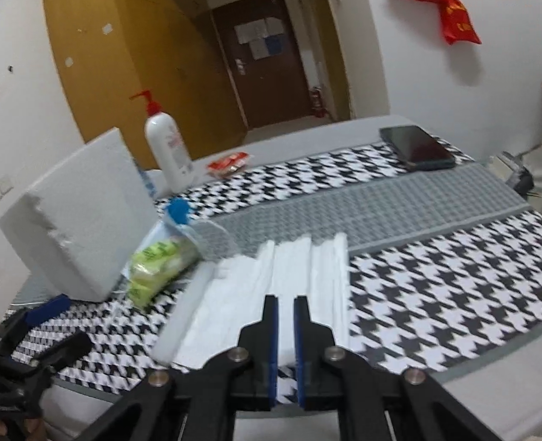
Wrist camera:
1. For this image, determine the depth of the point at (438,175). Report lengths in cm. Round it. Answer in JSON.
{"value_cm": 27}
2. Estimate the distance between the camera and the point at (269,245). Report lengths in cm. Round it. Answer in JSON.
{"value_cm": 25}
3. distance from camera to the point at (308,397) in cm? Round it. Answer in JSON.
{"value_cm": 6}
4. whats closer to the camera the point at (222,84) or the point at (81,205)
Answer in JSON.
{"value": "point at (81,205)"}
